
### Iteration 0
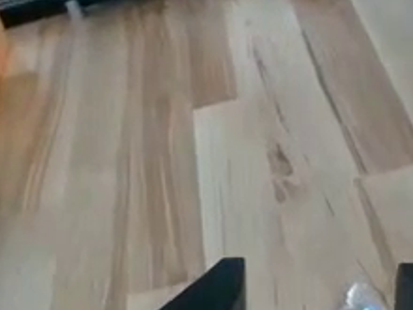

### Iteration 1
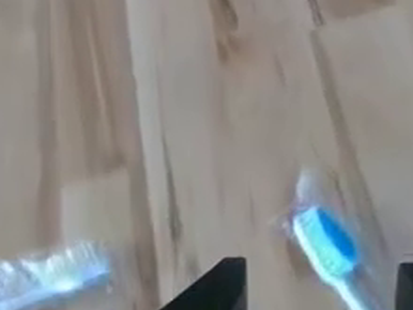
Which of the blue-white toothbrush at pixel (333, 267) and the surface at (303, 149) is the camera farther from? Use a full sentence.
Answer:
Comparing the blue-white toothbrush at pixel (333, 267) with the surface at (303, 149), the object at greater depth is the surface at (303, 149).
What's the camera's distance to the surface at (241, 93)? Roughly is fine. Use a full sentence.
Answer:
The distance from the camera to the surface at (241, 93) is 11 inches.
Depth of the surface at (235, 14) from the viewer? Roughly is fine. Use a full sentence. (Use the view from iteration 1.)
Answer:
Relative to the camera, the surface at (235, 14) sits at a depth of 12 inches.
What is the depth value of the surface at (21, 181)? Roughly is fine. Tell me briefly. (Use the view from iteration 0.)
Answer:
The depth at the surface at (21, 181) is 17 inches.
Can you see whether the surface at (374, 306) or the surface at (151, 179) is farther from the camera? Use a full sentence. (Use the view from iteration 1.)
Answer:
Measured from the camera, the farther of the surface at (374, 306) and the surface at (151, 179) is the surface at (151, 179).
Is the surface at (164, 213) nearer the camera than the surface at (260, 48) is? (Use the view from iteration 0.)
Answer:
Yes
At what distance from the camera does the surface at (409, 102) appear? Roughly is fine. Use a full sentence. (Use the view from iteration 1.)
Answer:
The surface at (409, 102) has a depth from the camera of 10 inches.
